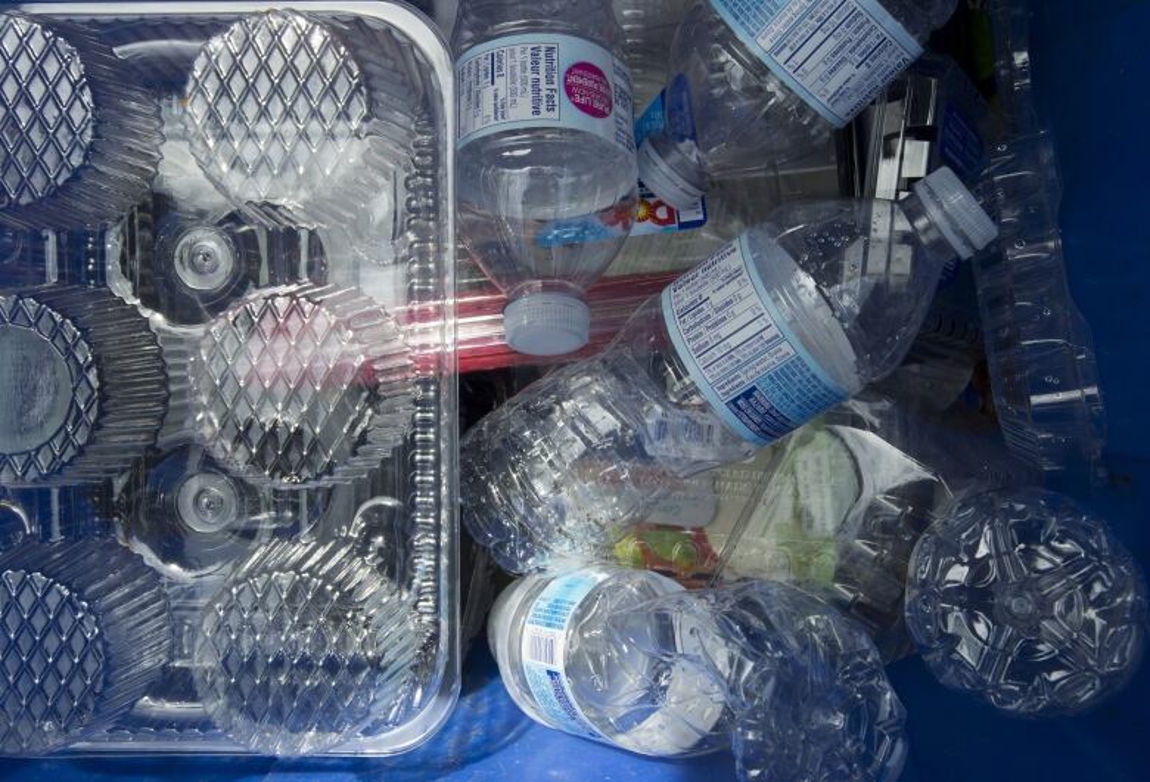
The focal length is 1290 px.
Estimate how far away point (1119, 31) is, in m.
0.445
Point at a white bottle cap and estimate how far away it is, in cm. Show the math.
Pixel: (956, 213)
Edges: (928, 176), (982, 247)
Span in the image = √((982 - 928)² + (247 - 176)²) = 89 px
Physical span ≈ 2.9 cm
Depth = focal length · physical span / span in the image = 1290 · 2.9 / 89 = 42.0 cm
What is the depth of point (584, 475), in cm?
52.1
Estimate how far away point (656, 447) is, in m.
0.504
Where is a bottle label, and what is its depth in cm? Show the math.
Pixel: (745, 348)
Edges: (695, 267), (795, 428)
Span in the image = √((795 - 695)² + (428 - 267)²) = 190 px
Physical span ≈ 6.0 cm
Depth = focal length · physical span / span in the image = 1290 · 6.0 / 190 = 40.7 cm
